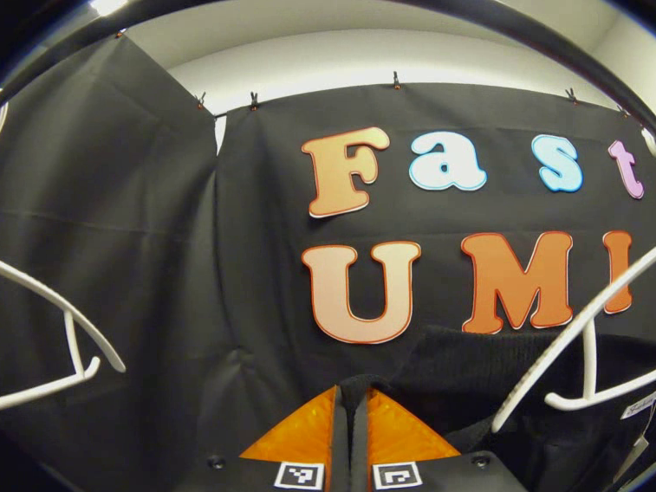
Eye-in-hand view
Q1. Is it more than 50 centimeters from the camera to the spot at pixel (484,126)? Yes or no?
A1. yes

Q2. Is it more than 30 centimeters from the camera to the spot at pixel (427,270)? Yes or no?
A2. yes

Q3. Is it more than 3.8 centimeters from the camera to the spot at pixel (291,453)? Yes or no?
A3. yes

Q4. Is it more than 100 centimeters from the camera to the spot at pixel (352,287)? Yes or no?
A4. no

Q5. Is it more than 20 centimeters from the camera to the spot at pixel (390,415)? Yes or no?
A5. no

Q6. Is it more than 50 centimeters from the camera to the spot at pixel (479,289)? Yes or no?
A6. yes

